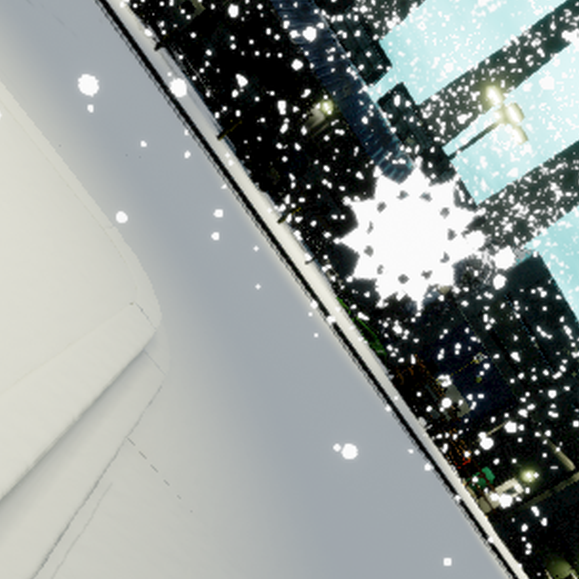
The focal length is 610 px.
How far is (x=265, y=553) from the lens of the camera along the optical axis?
5201mm

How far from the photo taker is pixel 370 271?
0.87 m

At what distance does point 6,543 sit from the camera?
2.67 metres

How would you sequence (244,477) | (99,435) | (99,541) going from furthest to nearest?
(244,477), (99,435), (99,541)

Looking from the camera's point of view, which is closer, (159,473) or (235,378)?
(159,473)

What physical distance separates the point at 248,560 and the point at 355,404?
36.8ft

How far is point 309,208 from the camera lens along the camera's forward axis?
38.6 metres

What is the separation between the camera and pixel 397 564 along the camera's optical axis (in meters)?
9.06

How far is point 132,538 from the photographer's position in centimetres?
367

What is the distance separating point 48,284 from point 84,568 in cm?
206

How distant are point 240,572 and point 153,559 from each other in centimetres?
113

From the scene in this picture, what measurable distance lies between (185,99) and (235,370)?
18.0 meters

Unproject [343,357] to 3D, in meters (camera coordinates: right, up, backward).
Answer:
(1.80, -2.35, -20.20)

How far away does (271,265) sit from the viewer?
60.2 feet

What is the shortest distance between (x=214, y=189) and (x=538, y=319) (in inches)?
946

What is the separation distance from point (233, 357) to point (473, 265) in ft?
113

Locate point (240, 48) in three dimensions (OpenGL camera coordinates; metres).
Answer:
(-2.96, 14.10, -40.02)

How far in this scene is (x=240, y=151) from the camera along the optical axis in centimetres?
3121

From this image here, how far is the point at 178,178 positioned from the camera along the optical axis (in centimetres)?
1369

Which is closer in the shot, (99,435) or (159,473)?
(99,435)

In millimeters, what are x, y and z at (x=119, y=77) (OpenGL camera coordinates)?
(-3975, 4773, -15261)

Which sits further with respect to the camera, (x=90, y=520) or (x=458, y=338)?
(x=458, y=338)

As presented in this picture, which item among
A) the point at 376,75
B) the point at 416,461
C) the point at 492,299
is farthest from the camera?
the point at 376,75
